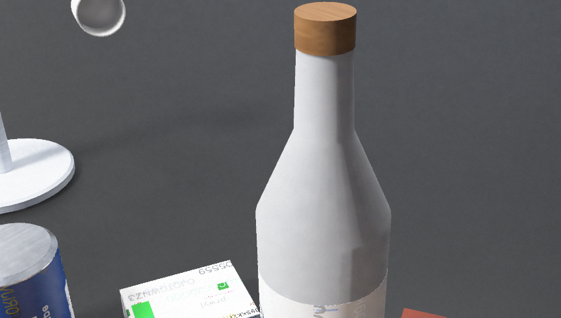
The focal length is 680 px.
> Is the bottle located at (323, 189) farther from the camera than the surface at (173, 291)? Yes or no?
no
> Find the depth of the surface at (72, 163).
0.789 m
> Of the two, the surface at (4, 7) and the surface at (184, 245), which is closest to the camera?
the surface at (184, 245)
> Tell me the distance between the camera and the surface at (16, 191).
0.734 m
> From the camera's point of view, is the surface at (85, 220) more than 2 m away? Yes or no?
no
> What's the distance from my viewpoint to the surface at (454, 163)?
0.795 m
